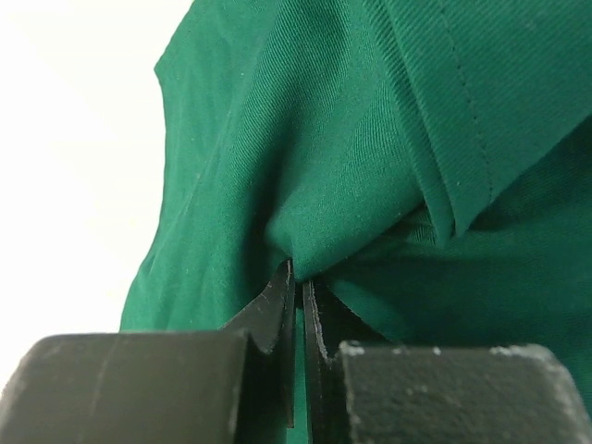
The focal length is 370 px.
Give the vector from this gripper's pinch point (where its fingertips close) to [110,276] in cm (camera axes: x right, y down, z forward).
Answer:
(-26.1, 4.8, 34.3)

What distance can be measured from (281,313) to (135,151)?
32.2 centimetres

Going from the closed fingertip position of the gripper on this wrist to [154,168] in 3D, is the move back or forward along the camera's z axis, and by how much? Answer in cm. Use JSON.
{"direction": "forward", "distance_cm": 19.0}

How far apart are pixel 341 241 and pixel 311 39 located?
6.0cm

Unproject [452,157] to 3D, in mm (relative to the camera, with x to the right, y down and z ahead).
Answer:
(35, -16, 85)

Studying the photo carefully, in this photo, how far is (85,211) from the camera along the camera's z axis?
494 millimetres

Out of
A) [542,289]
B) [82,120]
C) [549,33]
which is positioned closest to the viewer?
[549,33]

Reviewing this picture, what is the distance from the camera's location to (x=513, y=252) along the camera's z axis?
10.3 centimetres

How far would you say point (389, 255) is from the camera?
0.389 ft

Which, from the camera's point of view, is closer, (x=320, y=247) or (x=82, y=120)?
(x=320, y=247)

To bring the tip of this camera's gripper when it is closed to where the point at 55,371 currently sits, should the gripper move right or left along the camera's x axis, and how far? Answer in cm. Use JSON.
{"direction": "left", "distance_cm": 2.1}

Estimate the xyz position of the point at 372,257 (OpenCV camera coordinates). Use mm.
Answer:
(23, 10, 122)

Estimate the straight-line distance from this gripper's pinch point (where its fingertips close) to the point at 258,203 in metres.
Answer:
0.035

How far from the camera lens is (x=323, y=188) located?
11.1 centimetres

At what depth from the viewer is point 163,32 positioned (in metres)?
0.279

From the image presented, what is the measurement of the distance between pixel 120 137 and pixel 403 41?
0.362 metres

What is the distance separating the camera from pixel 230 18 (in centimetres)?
14.9

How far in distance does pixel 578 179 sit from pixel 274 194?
0.298ft

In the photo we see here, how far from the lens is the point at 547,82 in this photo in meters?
0.078

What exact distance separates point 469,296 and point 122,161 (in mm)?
373

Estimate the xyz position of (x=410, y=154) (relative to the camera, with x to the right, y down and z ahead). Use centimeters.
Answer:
(2.6, -1.8, 8.8)

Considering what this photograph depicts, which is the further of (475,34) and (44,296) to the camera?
(44,296)

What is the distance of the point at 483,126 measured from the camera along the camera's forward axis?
82 mm

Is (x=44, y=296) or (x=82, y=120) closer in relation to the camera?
(x=82, y=120)

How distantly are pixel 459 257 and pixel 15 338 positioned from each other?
0.622m

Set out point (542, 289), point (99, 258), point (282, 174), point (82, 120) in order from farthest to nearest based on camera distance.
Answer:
point (99, 258) > point (82, 120) > point (282, 174) > point (542, 289)

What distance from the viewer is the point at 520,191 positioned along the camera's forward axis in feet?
0.317
